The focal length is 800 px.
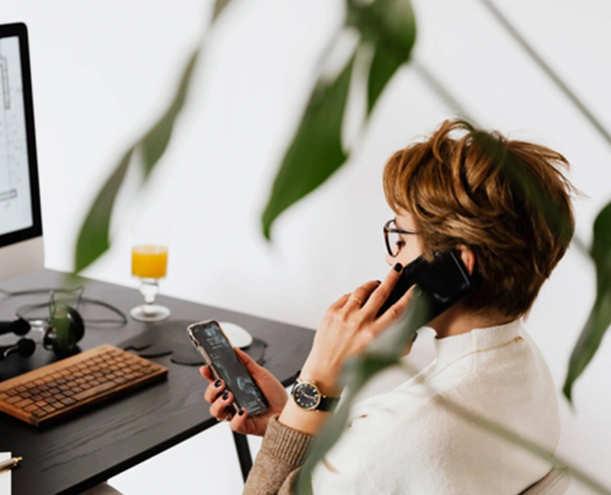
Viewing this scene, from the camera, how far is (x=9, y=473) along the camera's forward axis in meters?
1.06

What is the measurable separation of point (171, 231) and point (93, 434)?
4.08 ft

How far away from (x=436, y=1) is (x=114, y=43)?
1.00m

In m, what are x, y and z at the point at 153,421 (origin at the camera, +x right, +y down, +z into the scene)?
(-0.23, 0.27, 1.24)

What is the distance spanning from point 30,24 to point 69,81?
24cm

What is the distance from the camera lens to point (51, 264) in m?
2.63

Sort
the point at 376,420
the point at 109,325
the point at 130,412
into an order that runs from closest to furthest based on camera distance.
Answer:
the point at 376,420 < the point at 130,412 < the point at 109,325

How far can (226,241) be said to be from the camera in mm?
2285

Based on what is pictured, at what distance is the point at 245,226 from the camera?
7.32 feet

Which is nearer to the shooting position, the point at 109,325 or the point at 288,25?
the point at 109,325

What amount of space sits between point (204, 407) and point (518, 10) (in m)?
1.10

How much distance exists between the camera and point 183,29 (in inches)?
87.8

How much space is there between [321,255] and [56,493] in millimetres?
1199

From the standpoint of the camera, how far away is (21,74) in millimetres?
1479

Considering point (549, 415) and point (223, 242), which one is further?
point (223, 242)

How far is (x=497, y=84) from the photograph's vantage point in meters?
1.80

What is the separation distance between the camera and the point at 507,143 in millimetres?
880

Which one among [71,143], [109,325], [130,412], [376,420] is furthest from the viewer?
[71,143]

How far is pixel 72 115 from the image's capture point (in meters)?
2.50

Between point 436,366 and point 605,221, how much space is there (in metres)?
0.78

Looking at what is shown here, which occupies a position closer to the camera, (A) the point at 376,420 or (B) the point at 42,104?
(A) the point at 376,420

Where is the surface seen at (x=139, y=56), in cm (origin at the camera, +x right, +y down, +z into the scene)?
(-48, -55, 232)

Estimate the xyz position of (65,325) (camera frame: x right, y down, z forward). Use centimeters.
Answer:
(-7, 2, 22)
